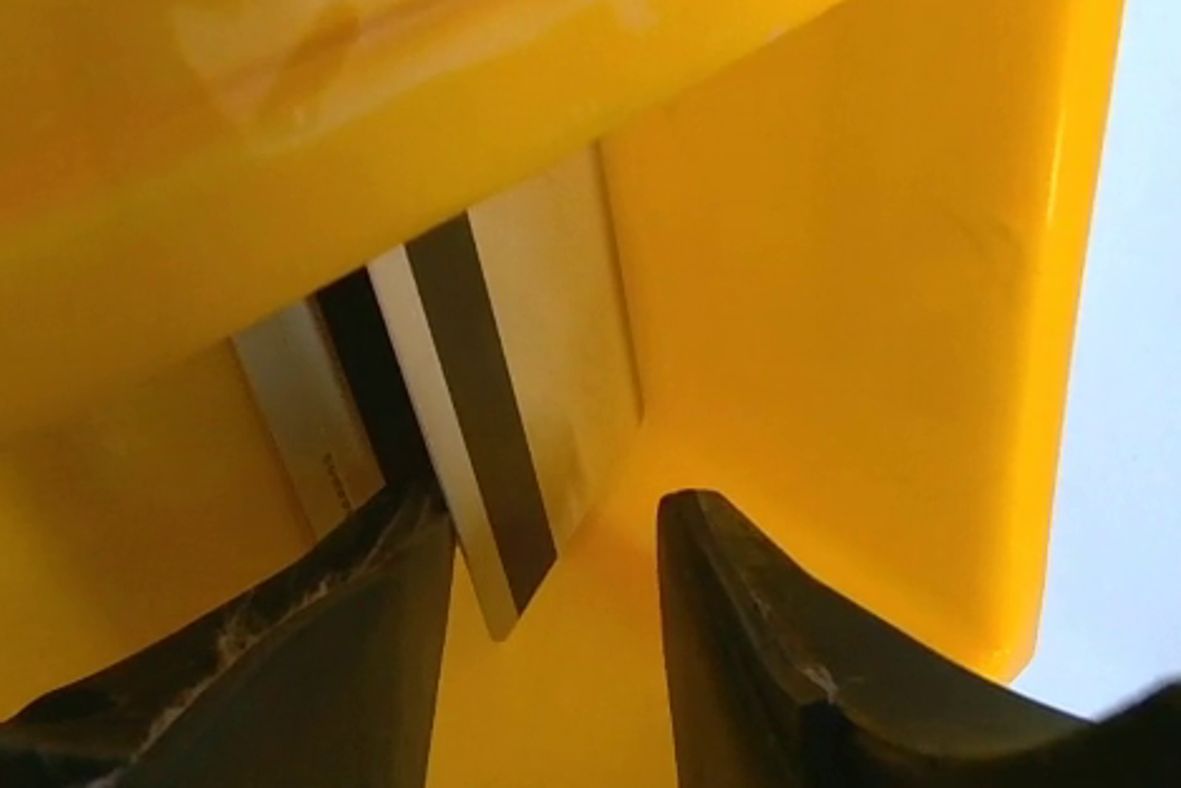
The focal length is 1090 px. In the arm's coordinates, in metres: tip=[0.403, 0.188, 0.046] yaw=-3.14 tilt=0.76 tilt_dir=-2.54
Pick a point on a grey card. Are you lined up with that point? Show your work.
Grey card: at (507, 406)
Where the gripper would land if lowered straight down: (526, 477)
Error right in the picture: about -0.002 m
Error up in the picture: about 0.011 m
Picture right, in the arm's axes = (cos(yaw), sin(yaw)) = (cos(-3.14), sin(-3.14)) = (-1.000, -0.002)
Picture up, in the arm's axes = (-sin(yaw), cos(yaw)) = (0.002, -1.000)
Move = error right * picture right + error up * picture up = -0.002 * (-1.000, -0.002) + 0.011 * (0.002, -1.000) = (0.002, -0.011) m
New position = tip + move = (0.403, 0.188) + (0.002, -0.011) = (0.405, 0.177) m
Length of the move = sqrt(0.002^2 + (-0.011)^2) = 0.011 m
Lined up (within 0.02 m)? 0.011 < 0.02, so yes
